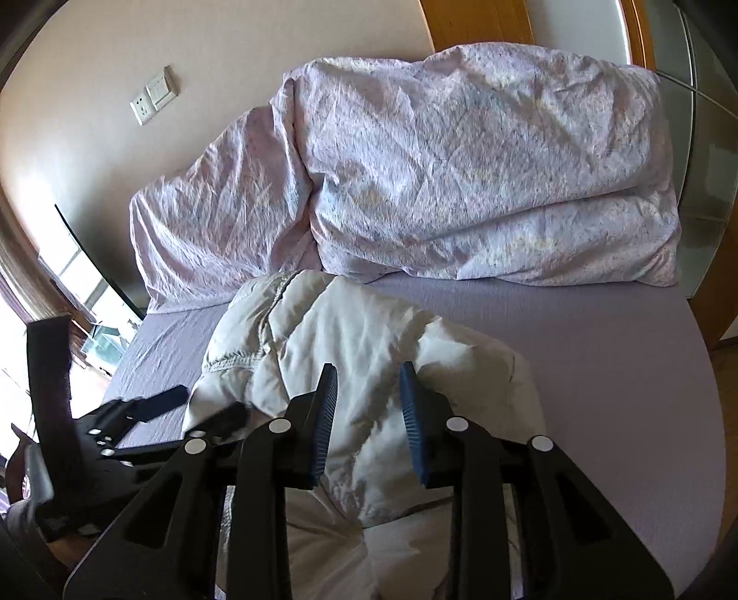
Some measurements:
Input: How far is the crumpled duvet near (461,176) beyond pixel (435,471) as seen from the camera in centimetres? Just the number.
Output: 24.3
Input: Depth estimate for pixel (306,106), please. In centimetres, please. Just the number.
Output: 34.9
Input: Checking: how far is pixel (380,256) from my camera right now in centimetres? Just the number.
Output: 40.3
Input: For this image, determine the depth of pixel (380,407). In centimetres, please. Just the number.
Output: 11.8
Input: camera to pixel (246,151) distance pls
In centimetres, please. Just the number.
Output: 38.9
Input: Camera-to-pixel (328,525) range in centimetres? Just the number.
Output: 12.2
Input: Give the 3D distance separating pixel (306,106) and pixel (328,525). In centimetres, please. Just the number.
Output: 48.2
